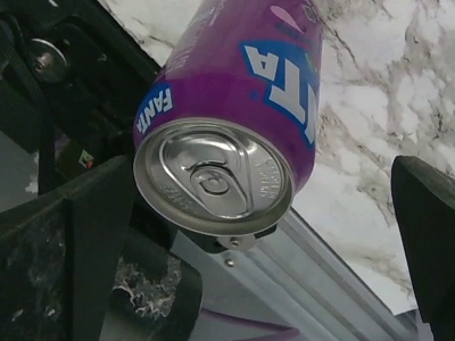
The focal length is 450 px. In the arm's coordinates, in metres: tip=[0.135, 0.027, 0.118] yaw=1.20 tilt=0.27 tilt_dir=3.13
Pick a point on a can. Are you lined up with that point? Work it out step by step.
Can: at (225, 127)
Going straight down, the gripper lands at: (263, 161)
Offset right in the image: about -0.010 m
Offset up in the image: about 0.020 m
Image right, in the arm's axes = (cos(yaw), sin(yaw)) = (cos(1.20), sin(1.20)) = (0.362, 0.932)
Image up, in the arm's axes = (-sin(yaw), cos(yaw)) = (-0.932, 0.362)
Move = offset right * image right + offset up * image up = -0.010 * (0.362, 0.932) + 0.020 * (-0.932, 0.362) = (-0.022, -0.002) m
New position = tip + move = (0.135, 0.027) + (-0.022, -0.002) = (0.113, 0.025) m
Distance to move = sqrt((-0.022)^2 + (-0.002)^2) = 0.022 m
Lined up (within 0.02 m)? 0.022 >= 0.02, so no
